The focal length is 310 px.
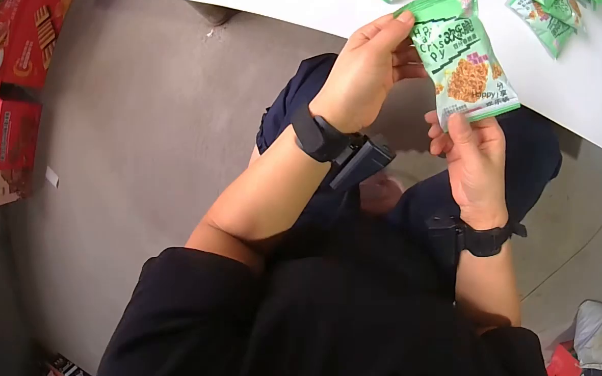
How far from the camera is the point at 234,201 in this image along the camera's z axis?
0.318 metres

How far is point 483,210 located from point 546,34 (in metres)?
0.342

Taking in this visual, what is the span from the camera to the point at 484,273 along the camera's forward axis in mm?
307

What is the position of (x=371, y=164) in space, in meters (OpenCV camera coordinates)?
(0.065, -0.022, 0.288)

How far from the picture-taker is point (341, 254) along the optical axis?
0.383 meters

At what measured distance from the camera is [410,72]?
0.973ft

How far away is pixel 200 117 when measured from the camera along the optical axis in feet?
2.952

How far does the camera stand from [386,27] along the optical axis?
0.246m

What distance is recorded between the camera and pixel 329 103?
268 mm

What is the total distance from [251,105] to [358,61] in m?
0.667

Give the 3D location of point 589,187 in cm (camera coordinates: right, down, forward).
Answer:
(105.8, 4.2, 80.1)

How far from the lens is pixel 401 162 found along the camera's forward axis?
82.9 cm

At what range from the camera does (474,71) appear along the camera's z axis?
0.761 ft

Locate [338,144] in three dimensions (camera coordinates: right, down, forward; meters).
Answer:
(0.034, -0.041, 0.287)

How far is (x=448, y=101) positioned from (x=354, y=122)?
9.1cm

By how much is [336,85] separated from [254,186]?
0.414ft
